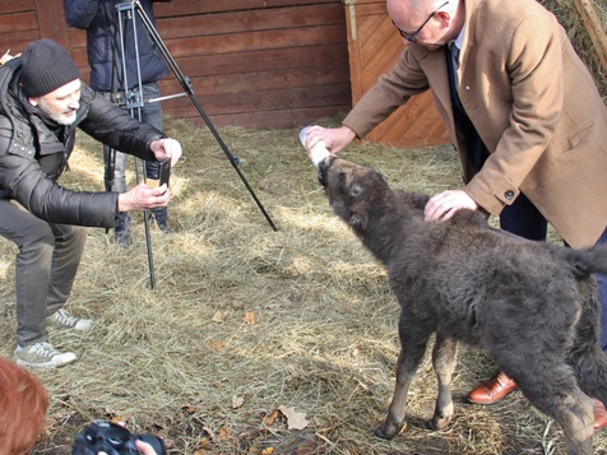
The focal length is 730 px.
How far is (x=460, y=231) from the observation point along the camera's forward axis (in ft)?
12.2

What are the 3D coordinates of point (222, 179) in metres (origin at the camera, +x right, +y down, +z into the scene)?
(-0.98, -0.58, 8.85)

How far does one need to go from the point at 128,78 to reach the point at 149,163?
829 mm

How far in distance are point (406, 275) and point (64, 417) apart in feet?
7.48

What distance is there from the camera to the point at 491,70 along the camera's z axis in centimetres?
371

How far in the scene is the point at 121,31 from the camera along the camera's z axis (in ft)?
20.9

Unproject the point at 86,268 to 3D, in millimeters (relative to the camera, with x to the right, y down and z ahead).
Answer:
(-1970, 370, 6605)

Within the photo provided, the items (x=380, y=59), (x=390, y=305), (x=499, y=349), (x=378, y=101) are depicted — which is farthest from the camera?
(x=380, y=59)

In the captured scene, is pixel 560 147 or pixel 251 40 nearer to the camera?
pixel 560 147

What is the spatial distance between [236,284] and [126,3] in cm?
254

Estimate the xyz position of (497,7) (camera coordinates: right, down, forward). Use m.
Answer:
(0.94, -1.07, 3.62)

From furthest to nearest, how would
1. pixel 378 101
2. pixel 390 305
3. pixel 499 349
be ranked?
pixel 390 305 → pixel 378 101 → pixel 499 349

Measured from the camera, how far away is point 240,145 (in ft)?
33.0

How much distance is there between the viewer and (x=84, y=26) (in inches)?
263

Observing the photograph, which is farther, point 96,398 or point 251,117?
point 251,117

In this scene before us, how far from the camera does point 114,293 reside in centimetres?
608

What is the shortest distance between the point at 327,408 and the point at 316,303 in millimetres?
1481

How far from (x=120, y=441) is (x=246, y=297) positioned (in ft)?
12.8

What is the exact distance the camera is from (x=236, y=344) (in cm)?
518

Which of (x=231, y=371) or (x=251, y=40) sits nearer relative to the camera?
(x=231, y=371)

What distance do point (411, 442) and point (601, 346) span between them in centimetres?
111

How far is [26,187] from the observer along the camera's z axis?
4204 millimetres

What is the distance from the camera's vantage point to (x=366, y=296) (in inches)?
227
